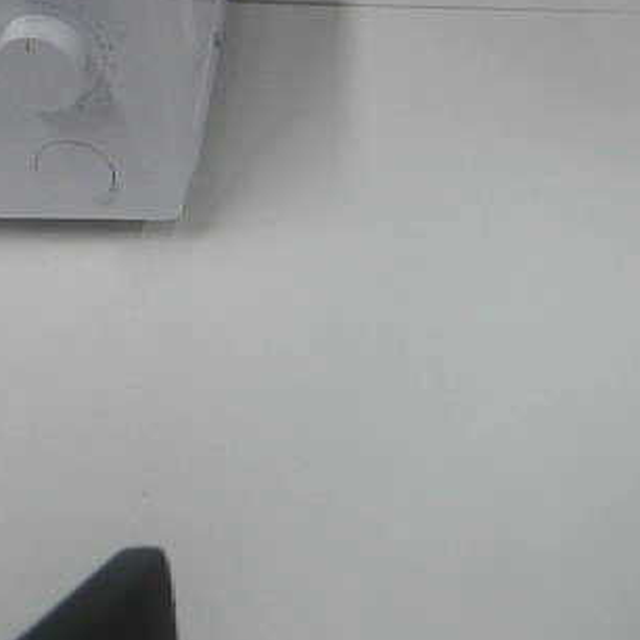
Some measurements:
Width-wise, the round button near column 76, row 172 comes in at four centimetres.
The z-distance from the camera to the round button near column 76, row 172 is forty-nine centimetres.
